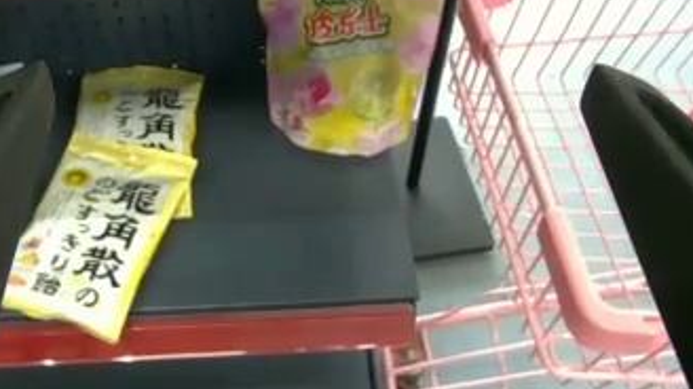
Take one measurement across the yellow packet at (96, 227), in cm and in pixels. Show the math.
Actual size: about 17.9 cm
Edge pixels: (55, 319), (134, 146)
Size in the image = sqrt((134 - 55)^2 + (319 - 146)^2) = 190 px
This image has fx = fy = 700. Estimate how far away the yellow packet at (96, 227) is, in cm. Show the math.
Depth = focal length * actual size / size in the image = 700 * 17.9 / 190 = 65.9 cm
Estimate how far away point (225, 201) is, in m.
0.67
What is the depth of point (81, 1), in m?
0.72
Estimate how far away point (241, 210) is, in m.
0.67
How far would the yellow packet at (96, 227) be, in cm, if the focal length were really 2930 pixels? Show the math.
Depth = focal length * actual size / size in the image = 2930 * 17.9 / 190 = 276.0 cm
